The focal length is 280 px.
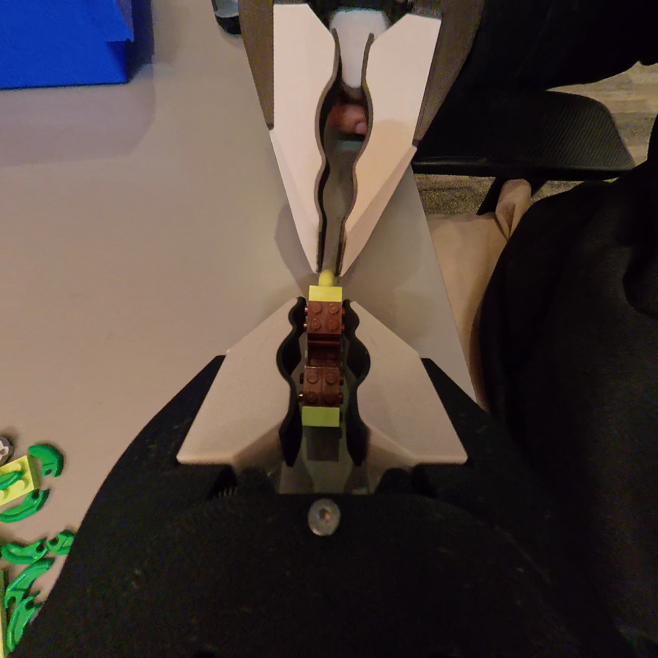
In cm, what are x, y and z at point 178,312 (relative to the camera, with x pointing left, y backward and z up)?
(8.5, -15.6, 0.9)

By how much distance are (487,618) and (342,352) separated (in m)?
0.122

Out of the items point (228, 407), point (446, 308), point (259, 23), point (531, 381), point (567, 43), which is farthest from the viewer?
point (567, 43)

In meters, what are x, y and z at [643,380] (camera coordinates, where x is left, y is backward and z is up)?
(-0.119, -0.105, -0.020)

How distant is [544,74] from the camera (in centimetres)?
22.1

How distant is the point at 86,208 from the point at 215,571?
21.3cm

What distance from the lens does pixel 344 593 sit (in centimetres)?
4.2

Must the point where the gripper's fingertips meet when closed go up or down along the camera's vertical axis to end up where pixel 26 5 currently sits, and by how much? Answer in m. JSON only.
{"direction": "up", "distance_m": 0.164}

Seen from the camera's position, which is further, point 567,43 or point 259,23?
point 567,43

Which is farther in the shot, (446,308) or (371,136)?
(446,308)

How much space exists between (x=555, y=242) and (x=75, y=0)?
31.6 centimetres

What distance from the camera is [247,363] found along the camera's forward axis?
0.299 ft

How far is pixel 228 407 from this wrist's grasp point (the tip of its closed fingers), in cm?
8.9

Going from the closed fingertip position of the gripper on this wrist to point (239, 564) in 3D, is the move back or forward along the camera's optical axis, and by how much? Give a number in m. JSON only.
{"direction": "back", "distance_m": 0.108}

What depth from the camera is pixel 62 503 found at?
0.126 metres

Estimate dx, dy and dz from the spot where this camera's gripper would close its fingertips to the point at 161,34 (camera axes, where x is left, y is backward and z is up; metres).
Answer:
(0.131, -0.063, 0.216)

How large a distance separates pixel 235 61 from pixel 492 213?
266 mm

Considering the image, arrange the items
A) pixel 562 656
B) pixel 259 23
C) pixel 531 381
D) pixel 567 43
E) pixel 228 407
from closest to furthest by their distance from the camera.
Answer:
pixel 562 656 → pixel 228 407 → pixel 259 23 → pixel 531 381 → pixel 567 43

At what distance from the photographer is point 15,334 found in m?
0.145

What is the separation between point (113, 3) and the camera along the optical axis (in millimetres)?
158

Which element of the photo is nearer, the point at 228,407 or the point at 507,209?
the point at 228,407

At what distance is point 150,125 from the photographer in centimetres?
19.1

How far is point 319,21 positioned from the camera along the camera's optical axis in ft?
0.346

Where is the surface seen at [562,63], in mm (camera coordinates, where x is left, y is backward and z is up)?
(-179, -212, 204)

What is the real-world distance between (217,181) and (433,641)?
221mm

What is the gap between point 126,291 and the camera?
157 mm

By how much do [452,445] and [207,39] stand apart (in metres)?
0.325
